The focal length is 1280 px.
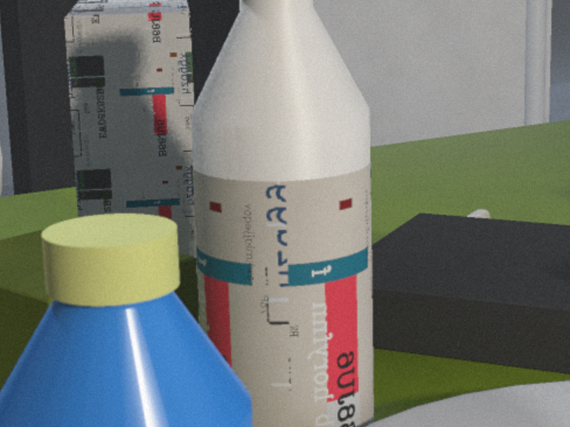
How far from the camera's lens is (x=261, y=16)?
1.474ft

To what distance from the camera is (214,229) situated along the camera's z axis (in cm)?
45.8

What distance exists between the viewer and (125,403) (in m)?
0.270

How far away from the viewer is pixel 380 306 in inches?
23.66

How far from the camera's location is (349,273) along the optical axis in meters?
0.461

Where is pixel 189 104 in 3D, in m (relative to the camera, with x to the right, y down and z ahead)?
(-0.046, -0.053, 0.616)

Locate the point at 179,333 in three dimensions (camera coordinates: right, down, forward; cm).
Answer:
(-2.3, 2.6, 28.2)

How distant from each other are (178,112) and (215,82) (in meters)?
0.164

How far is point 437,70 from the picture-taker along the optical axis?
174.2 cm

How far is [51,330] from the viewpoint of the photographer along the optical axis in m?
0.280

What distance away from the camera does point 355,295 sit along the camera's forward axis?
46.6cm

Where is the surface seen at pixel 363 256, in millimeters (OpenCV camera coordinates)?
(29, 16, 467)

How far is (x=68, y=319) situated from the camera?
278mm
